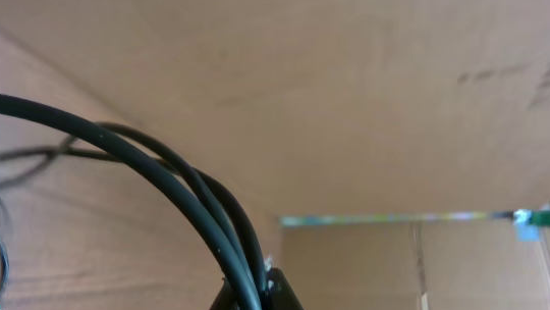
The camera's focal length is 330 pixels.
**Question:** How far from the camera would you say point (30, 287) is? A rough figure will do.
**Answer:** It's about 38 centimeters away.

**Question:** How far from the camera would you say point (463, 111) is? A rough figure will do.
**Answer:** It's about 53 centimeters away.

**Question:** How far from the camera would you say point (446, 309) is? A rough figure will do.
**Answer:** It's about 94 centimeters away.

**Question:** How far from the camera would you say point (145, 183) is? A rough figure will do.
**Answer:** It's about 58 centimeters away.

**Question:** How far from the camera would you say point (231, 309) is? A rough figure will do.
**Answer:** It's about 7 centimeters away.

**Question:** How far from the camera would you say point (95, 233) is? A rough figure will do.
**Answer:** It's about 47 centimeters away.

